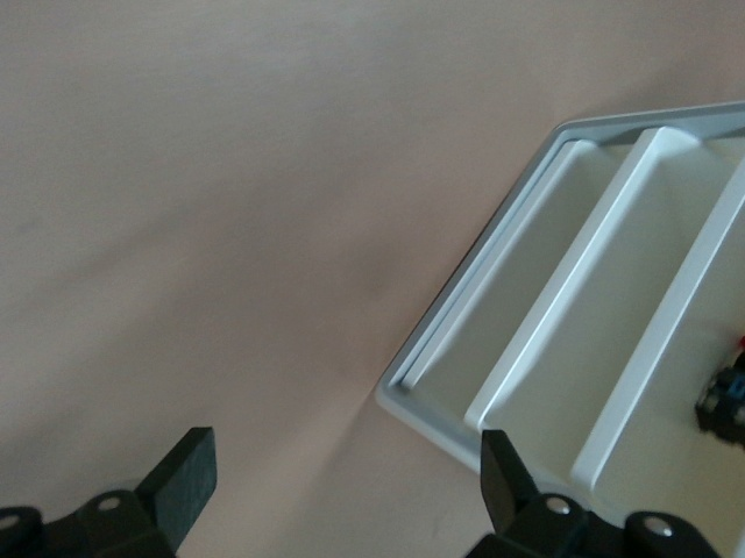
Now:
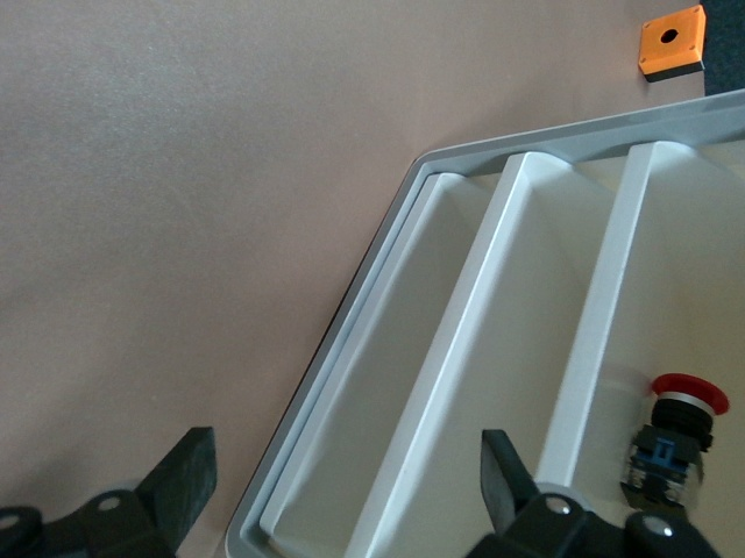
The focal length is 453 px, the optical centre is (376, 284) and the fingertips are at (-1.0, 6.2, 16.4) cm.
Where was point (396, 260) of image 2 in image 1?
[526, 212]
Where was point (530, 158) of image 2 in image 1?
[662, 133]
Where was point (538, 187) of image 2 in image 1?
[665, 160]
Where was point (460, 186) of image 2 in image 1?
[593, 153]
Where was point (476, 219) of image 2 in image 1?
[602, 184]
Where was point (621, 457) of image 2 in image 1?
[699, 387]
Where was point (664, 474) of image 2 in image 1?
[736, 403]
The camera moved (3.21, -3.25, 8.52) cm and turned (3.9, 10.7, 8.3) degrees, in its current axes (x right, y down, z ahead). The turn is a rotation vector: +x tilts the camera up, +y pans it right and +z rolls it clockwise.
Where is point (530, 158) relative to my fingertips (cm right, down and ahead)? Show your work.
In image 1: (662, 133)
Lens distortion: small, but the shift is too small to rely on once the turn is undone
Depth by eye ≈ 26.0 cm
Right of the camera = (x - centre x) * depth / focal length = (530 - 376) * 26.0 / 453 = 8.8 cm
Down from the camera = (y - centre y) * depth / focal length = (158 - 284) * 26.0 / 453 = -7.2 cm
Offset = (right, down, depth) - fingertips = (8.8, -7.2, 26.0) - (-1.0, 6.2, 16.4) = (9.8, -13.4, 9.6) cm
If I closed now, would that point be between the fingertips? no
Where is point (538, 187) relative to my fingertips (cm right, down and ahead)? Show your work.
In image 1: (665, 160)
Lens distortion: small, but the shift is too small to rely on once the turn is undone
Depth by eye ≈ 26.7 cm
Right of the camera = (x - centre x) * depth / focal length = (538 - 376) * 26.7 / 453 = 9.5 cm
Down from the camera = (y - centre y) * depth / focal length = (187 - 284) * 26.7 / 453 = -5.7 cm
Offset = (right, down, depth) - fingertips = (9.5, -5.7, 26.7) - (-1.0, 6.2, 16.4) = (10.5, -11.9, 10.3) cm
If I closed now, would that point be between the fingertips? no
